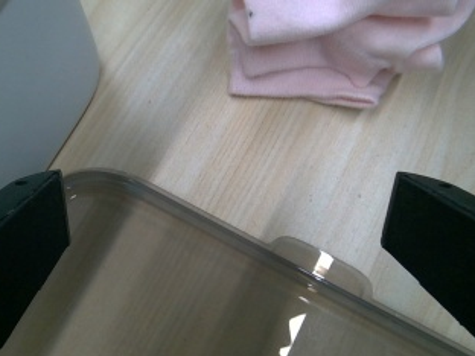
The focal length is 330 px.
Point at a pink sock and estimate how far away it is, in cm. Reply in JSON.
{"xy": [337, 52], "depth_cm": 14.4}
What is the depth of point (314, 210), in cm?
14.3
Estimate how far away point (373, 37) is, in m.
0.129
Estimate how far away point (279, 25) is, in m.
0.122
